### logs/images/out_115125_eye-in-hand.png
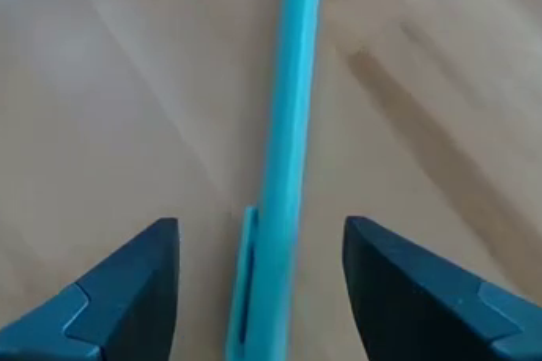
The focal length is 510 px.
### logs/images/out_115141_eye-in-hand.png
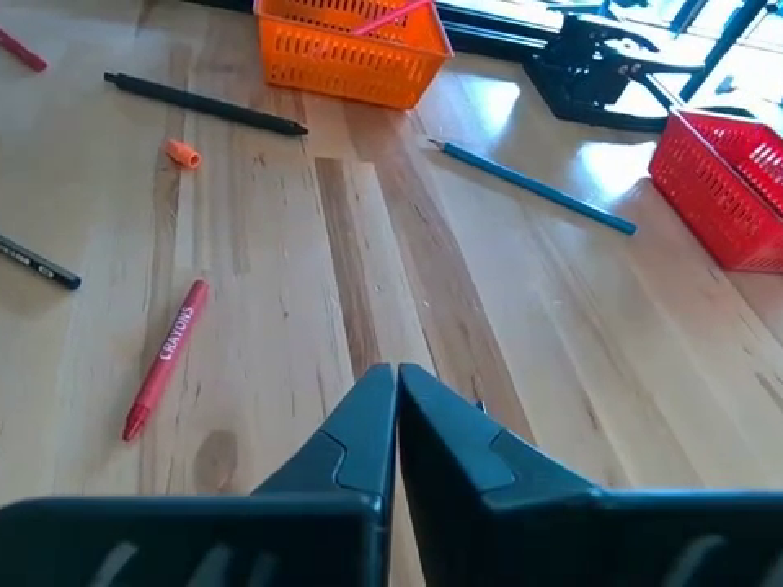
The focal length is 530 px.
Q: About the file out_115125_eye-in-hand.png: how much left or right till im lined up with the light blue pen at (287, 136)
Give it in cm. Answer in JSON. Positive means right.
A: {"right_cm": 0.6}
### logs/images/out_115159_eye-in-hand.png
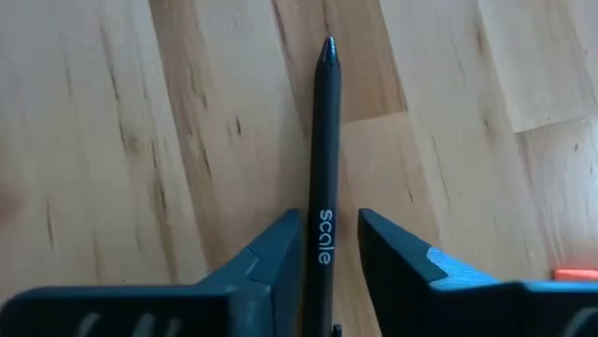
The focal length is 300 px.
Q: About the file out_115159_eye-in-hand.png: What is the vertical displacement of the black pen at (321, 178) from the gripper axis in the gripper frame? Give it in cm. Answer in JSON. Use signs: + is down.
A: {"down_cm": -1.6}
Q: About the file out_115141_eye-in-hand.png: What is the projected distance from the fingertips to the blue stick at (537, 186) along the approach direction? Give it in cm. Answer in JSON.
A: {"answer_cm": 31.0}
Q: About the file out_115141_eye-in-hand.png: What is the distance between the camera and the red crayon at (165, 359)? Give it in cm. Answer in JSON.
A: {"answer_cm": 22.8}
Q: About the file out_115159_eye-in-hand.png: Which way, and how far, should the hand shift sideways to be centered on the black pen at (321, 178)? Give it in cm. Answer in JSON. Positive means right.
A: {"right_cm": -0.5}
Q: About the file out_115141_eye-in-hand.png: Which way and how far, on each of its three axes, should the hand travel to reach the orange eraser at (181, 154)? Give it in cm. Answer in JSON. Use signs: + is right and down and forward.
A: {"right_cm": -11.4, "down_cm": -2.3, "forward_cm": 23.5}
